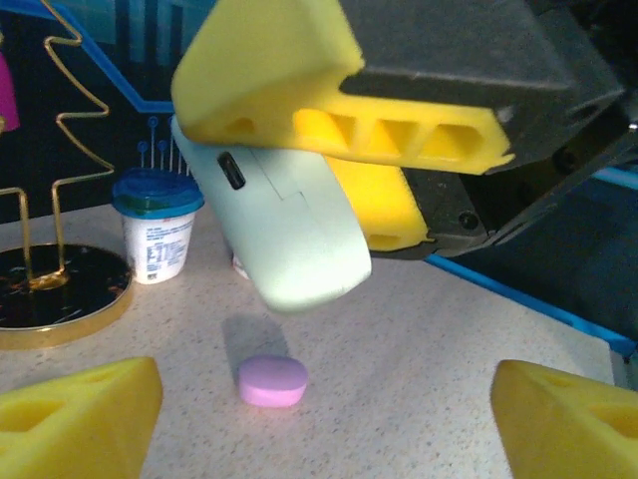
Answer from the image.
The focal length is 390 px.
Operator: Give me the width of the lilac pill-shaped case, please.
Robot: around 5.7 cm
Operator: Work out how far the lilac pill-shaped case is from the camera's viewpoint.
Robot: around 31.6 cm
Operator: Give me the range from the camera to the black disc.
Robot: around 36.2 cm
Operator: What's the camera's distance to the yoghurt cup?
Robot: around 40.1 cm
